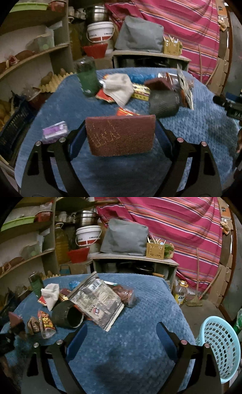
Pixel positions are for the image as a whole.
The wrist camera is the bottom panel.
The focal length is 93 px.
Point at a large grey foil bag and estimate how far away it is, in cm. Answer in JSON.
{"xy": [98, 301], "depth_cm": 21.5}
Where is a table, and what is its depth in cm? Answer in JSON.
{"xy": [143, 303], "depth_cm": 28.2}
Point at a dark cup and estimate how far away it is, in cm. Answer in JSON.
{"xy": [68, 316], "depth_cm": 18.0}
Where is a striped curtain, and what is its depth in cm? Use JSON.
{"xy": [181, 227], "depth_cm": 71.1}
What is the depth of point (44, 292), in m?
0.245
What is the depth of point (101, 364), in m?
0.132
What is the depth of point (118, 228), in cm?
67.8
